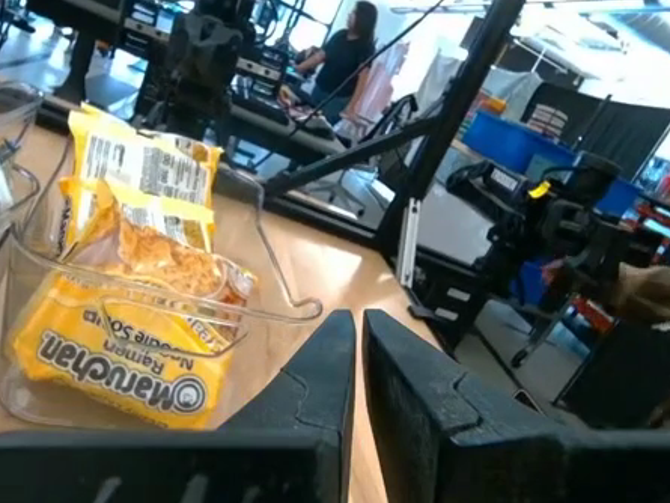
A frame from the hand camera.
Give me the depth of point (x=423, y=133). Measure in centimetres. 75.9 cm
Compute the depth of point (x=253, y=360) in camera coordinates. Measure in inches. 15.4 in
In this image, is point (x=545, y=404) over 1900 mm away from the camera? yes
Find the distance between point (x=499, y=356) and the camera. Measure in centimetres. 298.7 cm
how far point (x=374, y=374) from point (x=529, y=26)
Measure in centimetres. 498.6 cm
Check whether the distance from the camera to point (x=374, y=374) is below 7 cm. no
